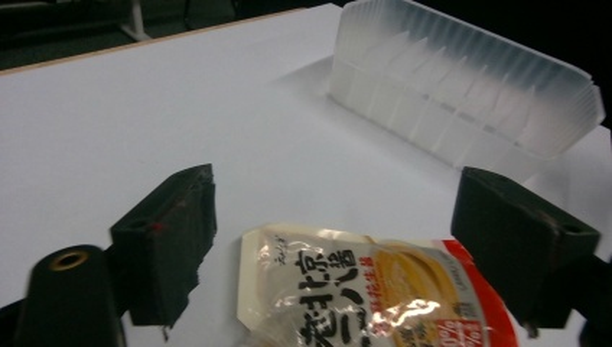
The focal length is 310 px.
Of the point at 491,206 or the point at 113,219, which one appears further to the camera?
the point at 113,219

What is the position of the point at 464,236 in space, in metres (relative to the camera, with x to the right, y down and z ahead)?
(0.049, 0.019, 0.095)

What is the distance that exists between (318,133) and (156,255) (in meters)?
0.24

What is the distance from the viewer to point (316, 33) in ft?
1.55

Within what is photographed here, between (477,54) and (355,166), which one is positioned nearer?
(355,166)

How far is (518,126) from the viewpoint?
0.870ft

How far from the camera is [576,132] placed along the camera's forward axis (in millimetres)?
253

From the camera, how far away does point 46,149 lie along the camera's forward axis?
216 millimetres

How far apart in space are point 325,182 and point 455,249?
10.5 centimetres

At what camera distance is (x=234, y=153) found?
253 mm

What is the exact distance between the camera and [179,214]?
0.07 m

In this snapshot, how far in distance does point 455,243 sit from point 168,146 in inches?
8.89

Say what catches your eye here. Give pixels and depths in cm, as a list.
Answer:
- snack pouch (376, 288): 17.4 cm

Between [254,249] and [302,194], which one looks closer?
[254,249]

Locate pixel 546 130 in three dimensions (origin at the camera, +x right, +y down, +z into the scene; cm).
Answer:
(24.2, -4.2, 31.0)

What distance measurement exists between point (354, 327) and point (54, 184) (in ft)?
0.66

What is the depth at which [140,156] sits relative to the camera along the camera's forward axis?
22.9 cm

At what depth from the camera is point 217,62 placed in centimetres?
35.0
